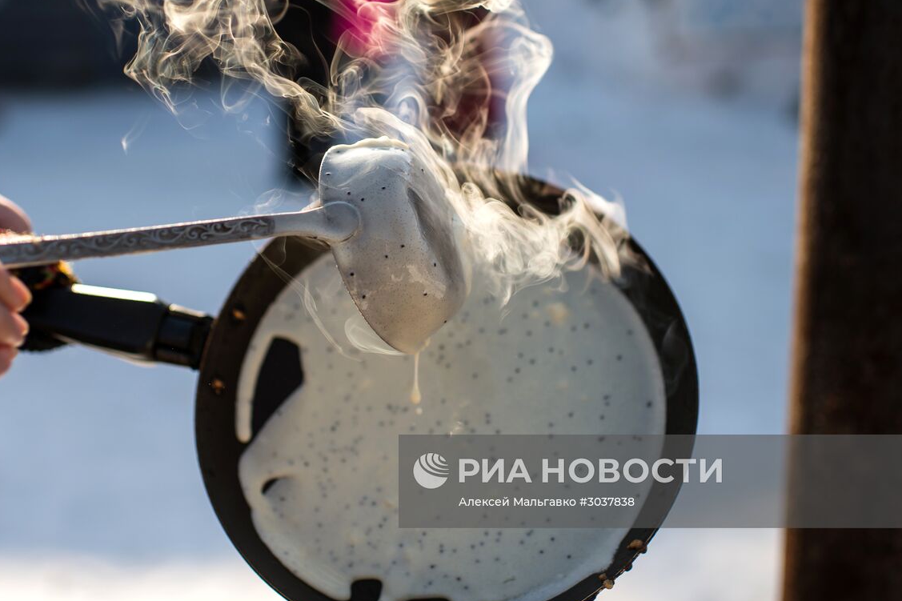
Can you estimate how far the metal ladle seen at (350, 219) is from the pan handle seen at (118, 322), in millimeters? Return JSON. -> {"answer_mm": 129}
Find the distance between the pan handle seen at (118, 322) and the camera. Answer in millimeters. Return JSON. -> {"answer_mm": 625}
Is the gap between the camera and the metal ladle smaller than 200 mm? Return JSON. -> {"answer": false}
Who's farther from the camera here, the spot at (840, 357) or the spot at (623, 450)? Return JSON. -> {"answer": "spot at (840, 357)"}
